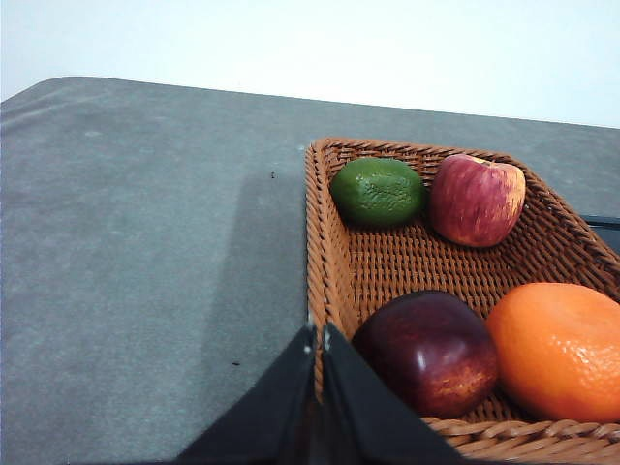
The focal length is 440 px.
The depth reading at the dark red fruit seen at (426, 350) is 0.191 m.
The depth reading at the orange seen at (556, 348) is 0.205 m.
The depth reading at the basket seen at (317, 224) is 0.271 m.
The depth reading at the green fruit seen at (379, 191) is 0.344 m.
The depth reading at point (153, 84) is 0.686 m.
